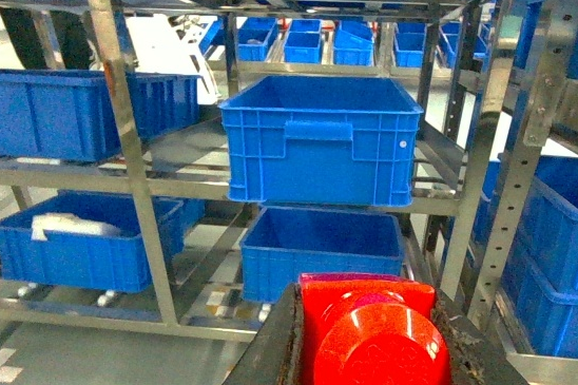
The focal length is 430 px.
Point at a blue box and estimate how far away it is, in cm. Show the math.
Location: (312, 139)
Edge pixels: (228, 137), (413, 142)
Apparent span = √((413 - 228)² + (142 - 137)²) = 185 px
Actual span ≈ 29.7 cm
Distance from the camera = focal length × actual span / apparent span = 430 × 29.7 / 185 = 69.0 cm
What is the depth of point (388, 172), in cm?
69.1
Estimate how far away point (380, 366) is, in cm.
7.5
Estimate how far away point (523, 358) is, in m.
0.888
